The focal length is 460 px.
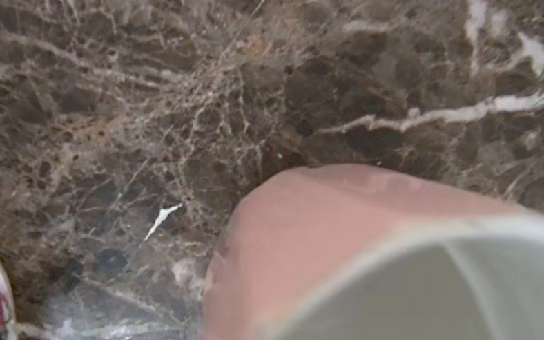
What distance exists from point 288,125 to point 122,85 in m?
0.06

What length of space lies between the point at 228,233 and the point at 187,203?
19mm

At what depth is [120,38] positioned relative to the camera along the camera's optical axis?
0.16 metres

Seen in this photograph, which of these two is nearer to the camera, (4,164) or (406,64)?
(4,164)

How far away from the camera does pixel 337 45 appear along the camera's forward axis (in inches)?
6.85

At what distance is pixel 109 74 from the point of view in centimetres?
16.1

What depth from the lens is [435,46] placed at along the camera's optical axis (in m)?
0.18

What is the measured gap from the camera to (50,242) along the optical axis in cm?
16.5

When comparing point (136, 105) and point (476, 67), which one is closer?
point (136, 105)

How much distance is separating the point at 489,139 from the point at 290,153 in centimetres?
7.8

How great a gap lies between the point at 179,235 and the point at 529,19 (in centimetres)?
15.1

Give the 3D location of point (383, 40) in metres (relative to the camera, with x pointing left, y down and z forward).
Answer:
(-0.039, -0.044, 0.177)

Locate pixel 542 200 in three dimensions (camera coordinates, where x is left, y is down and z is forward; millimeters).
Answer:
(-107, 12, 197)

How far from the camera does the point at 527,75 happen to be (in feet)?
0.62

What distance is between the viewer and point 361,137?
181mm

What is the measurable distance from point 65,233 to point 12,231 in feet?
0.06

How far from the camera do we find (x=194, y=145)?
0.557 ft

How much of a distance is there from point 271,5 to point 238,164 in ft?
0.18

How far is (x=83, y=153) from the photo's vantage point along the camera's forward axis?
16.3cm

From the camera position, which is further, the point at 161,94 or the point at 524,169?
the point at 524,169

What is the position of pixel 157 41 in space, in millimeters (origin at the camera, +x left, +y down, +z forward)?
(41, -42, 162)
